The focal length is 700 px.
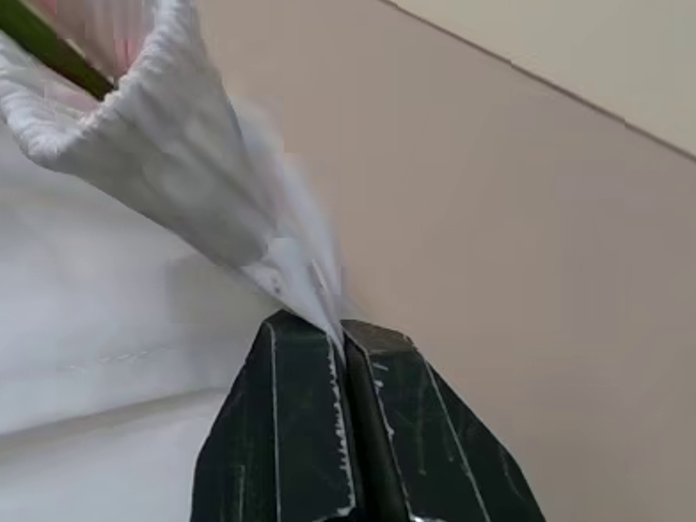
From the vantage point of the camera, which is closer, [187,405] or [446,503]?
[446,503]

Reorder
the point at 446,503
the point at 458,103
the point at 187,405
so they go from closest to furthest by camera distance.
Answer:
the point at 446,503 → the point at 187,405 → the point at 458,103

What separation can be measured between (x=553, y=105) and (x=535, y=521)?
186mm

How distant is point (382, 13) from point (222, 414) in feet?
0.695

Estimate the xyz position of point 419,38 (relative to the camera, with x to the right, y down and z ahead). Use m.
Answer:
(0.024, -0.075, 0.244)

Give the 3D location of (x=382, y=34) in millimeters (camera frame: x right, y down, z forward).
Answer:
(11, -77, 244)

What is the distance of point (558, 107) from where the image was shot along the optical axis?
8.91 inches

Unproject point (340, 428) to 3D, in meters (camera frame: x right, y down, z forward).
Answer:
(-0.001, 0.016, 0.065)

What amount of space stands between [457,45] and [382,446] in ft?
0.663

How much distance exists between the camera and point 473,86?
230 millimetres

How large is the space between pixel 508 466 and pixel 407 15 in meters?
0.214

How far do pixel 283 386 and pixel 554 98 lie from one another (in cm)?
18.6

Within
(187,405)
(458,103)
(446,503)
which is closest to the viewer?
(446,503)

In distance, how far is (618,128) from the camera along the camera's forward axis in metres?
0.223

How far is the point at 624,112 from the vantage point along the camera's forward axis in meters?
0.228

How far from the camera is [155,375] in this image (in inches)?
4.34

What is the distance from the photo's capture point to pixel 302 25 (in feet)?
0.795

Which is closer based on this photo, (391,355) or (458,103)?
(391,355)

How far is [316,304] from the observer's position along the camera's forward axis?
79mm

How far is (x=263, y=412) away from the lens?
0.216 ft

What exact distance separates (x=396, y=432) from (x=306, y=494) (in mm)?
11

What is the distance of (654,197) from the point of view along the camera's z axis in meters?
0.206
